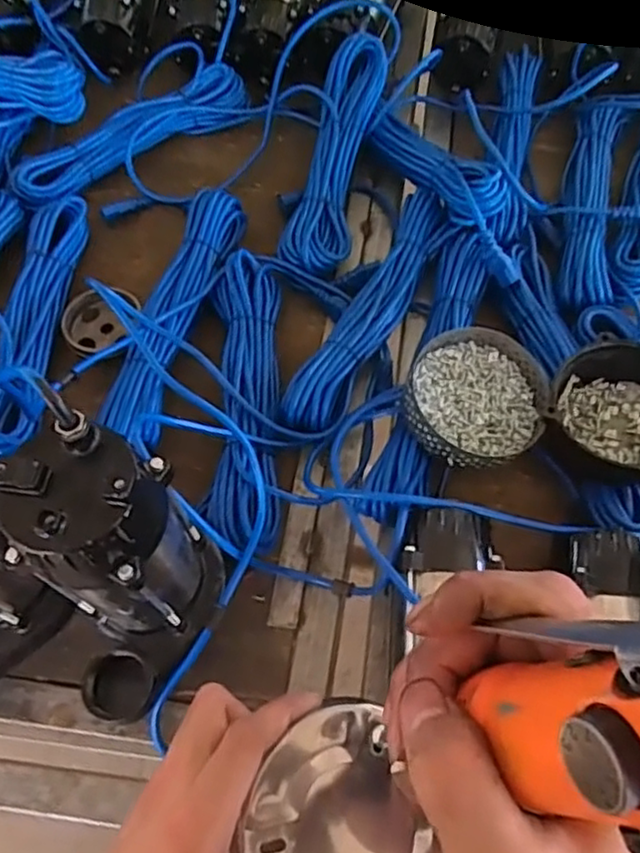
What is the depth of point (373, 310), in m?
0.698
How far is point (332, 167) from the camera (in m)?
0.777
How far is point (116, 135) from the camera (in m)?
0.854
